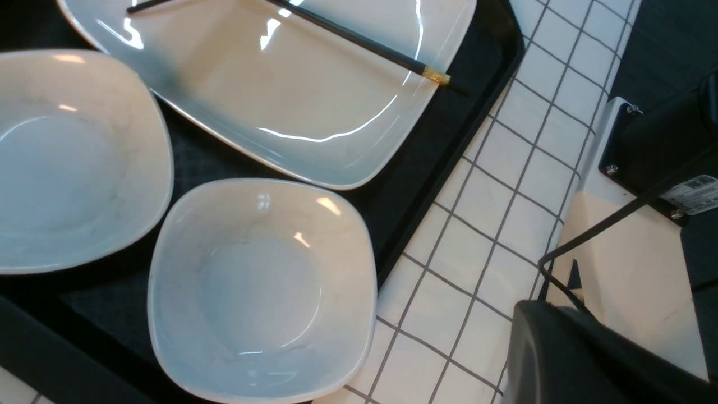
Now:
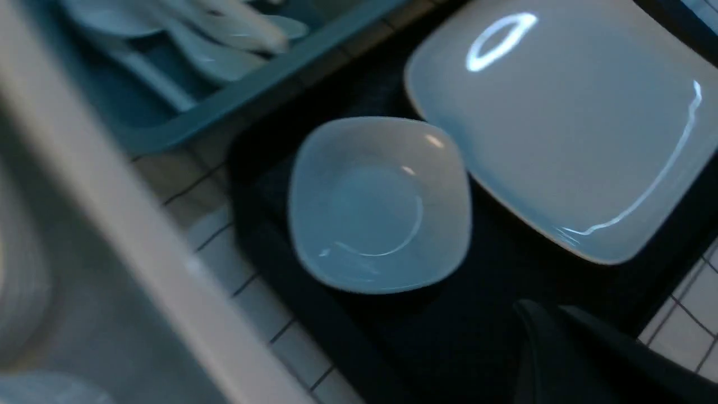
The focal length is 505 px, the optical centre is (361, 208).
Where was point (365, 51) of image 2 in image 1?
out of view
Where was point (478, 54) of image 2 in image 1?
out of view
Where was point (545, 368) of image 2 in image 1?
on the gripper
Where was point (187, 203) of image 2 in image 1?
out of view
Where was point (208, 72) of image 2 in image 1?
out of view
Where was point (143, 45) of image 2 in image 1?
out of view
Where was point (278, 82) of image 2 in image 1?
out of view
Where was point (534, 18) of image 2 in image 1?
out of view
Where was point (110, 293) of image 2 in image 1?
out of view
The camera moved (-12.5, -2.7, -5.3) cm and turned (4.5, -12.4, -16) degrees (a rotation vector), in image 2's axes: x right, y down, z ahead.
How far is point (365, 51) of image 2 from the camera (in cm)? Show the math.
In image 1: out of view, so can't triangulate
Estimated depth ~ 41.1 cm
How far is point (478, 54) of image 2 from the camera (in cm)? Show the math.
In image 1: out of view, so can't triangulate
Estimated depth ~ 42.5 cm
